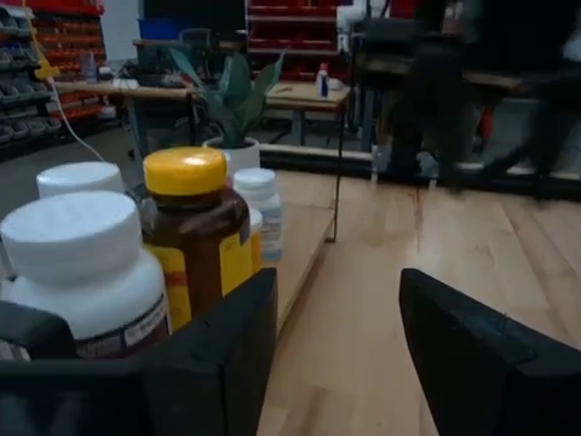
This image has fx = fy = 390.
**How far does the spot at x=156, y=28 lie from the point of view of this shot?**
~167.2 in

**closest to cam between the spot at x=389, y=141 and the spot at x=309, y=104?**
The spot at x=389, y=141

**Give the depth of the spot at x=115, y=142 relative to the camera.**
~167.5 in

**How far away does the spot at x=47, y=181 sit from the point where this was shot?**
~9.9 in

**the depth at the spot at x=318, y=350?**
~13.4 in

